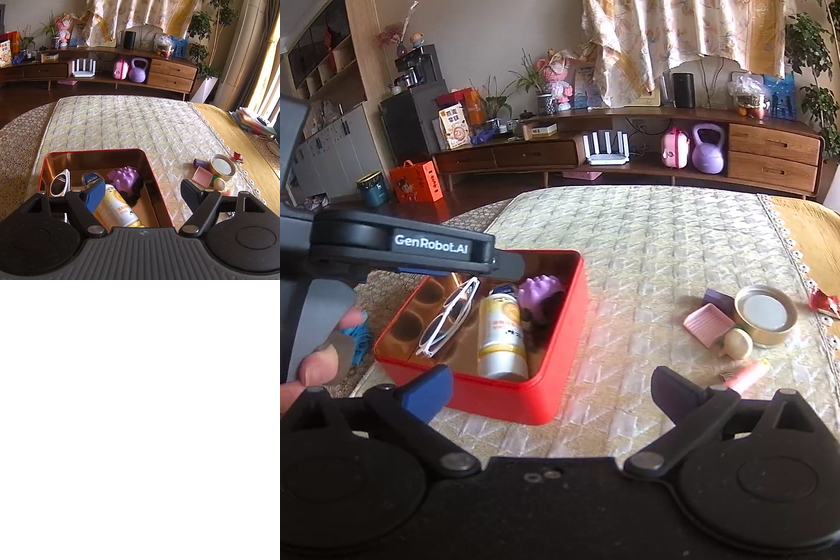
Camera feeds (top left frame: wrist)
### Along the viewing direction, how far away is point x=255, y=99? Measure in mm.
Close to 1415 millimetres.

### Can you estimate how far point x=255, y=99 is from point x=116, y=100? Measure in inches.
They're about 64.5 inches apart.

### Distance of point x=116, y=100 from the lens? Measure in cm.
Close to 55.0 centimetres.

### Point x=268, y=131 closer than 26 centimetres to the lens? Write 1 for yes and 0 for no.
0

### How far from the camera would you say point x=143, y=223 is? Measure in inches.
I'd say 9.7 inches.

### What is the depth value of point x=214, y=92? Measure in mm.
The depth is 1808 millimetres.

